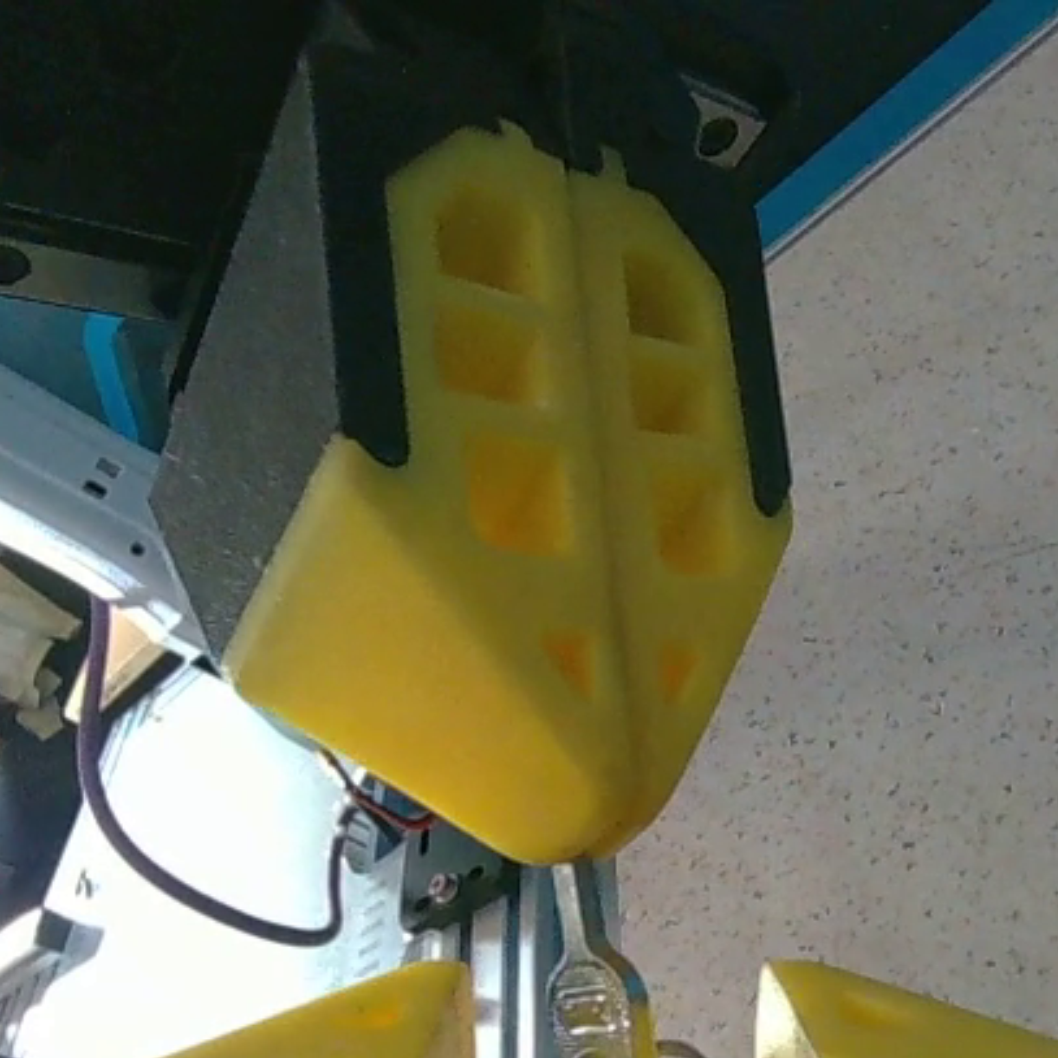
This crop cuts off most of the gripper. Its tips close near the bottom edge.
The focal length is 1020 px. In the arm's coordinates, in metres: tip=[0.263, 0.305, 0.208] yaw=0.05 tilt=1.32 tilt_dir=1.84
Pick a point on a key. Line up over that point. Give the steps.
Key: at (601, 983)
Where the gripper would land: (620, 1015)
Offset right in the picture ≈ -0.002 m
Offset up in the picture ≈ 0.003 m
Picture right, in the arm's axes = (cos(yaw), sin(yaw)) = (cos(0.05), sin(0.05)) = (0.999, 0.050)
Picture up, in the arm's axes = (-sin(yaw), cos(yaw)) = (-0.050, 0.999)
Move = offset right × picture right + offset up × picture up = -0.002 × (0.999, 0.050) + 0.003 × (-0.050, 0.999) = (-0.002, 0.003) m
Goal = tip + move = (0.263, 0.305) + (-0.002, 0.003) = (0.261, 0.308) m
Distance to move = √((-0.002)² + 0.003²) = 0.004 m
Lined up already (within 0.02 m)? 0.004 < 0.02, so yes
